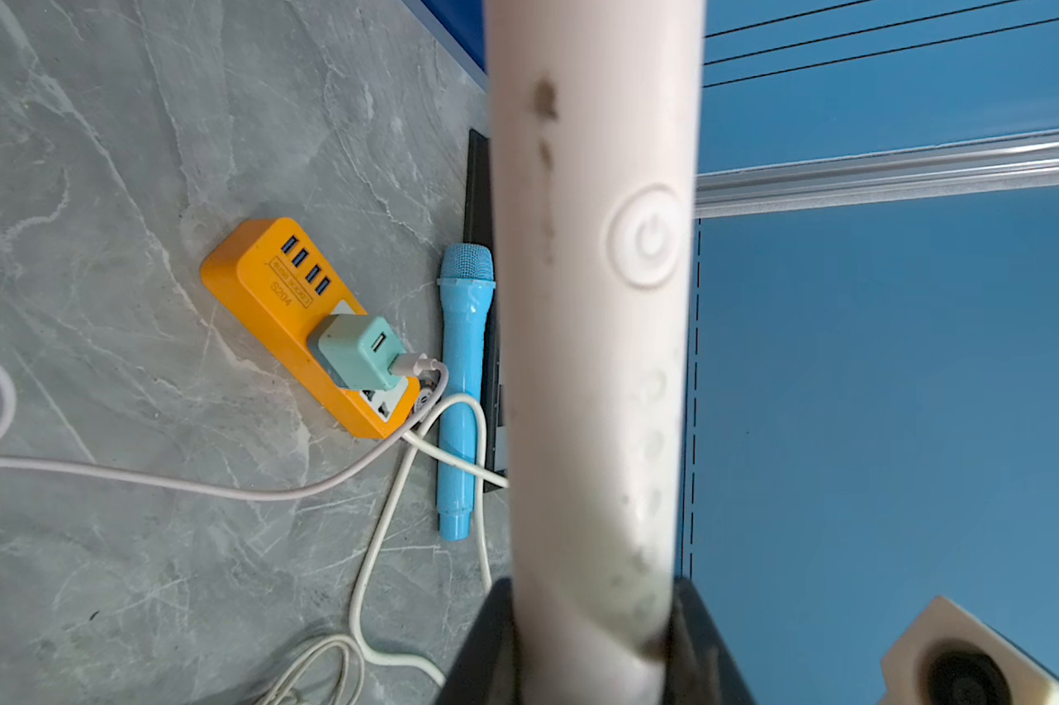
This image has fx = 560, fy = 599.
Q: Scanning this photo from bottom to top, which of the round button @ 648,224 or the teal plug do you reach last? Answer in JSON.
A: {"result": "the round button"}
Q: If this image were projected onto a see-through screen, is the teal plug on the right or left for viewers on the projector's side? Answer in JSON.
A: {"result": "left"}
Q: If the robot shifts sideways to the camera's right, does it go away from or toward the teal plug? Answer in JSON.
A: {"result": "away from"}
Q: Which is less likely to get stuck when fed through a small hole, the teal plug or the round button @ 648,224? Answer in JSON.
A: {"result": "the round button"}
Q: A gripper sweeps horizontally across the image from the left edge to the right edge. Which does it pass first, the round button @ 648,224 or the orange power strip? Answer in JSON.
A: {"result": "the orange power strip"}
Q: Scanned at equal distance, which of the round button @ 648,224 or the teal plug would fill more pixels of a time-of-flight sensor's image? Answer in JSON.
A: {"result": "the teal plug"}
